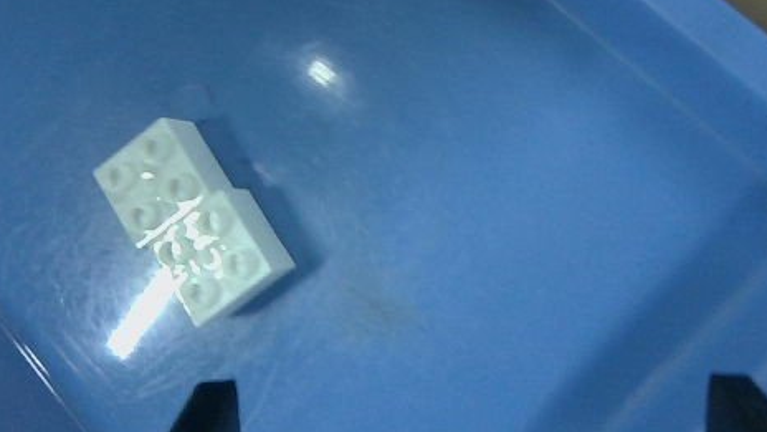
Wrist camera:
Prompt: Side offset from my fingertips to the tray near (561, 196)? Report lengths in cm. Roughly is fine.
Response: right by 3cm

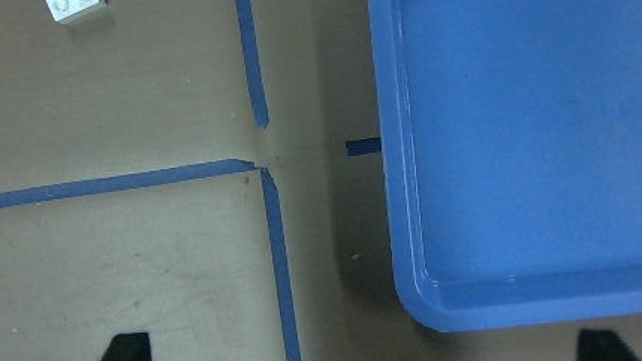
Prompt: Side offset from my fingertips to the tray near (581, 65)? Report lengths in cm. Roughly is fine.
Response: right by 17cm

